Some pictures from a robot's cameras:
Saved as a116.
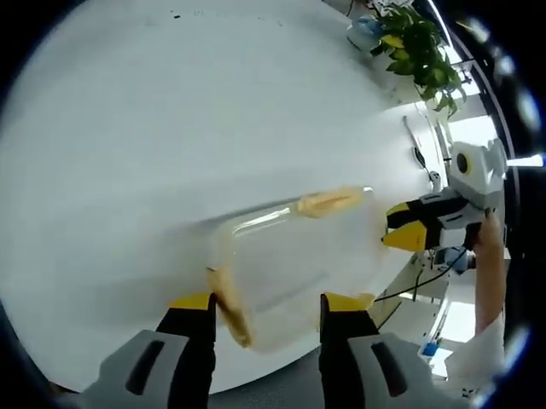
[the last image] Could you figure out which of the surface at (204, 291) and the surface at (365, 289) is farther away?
surface at (365, 289)
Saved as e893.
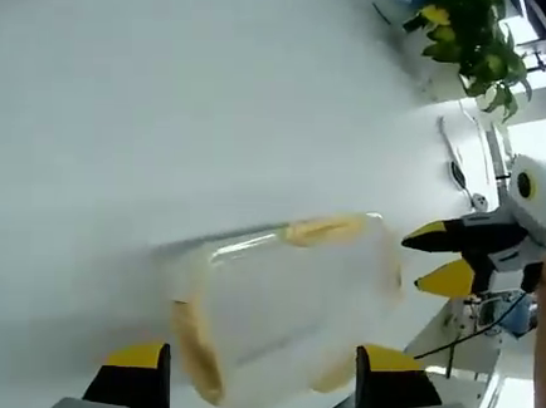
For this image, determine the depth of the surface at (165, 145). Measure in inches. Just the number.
7.2
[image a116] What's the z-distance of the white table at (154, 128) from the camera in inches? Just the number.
5.4
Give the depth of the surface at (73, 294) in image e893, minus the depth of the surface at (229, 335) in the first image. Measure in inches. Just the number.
-1.2
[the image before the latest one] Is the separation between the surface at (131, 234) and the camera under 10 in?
Yes
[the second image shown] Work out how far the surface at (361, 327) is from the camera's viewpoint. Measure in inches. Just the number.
11.1
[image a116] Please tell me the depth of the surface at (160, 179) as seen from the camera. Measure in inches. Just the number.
5.6
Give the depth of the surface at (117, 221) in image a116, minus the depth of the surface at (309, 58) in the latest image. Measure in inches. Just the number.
-6.8
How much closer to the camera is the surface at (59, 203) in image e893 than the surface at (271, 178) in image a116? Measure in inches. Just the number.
2.3
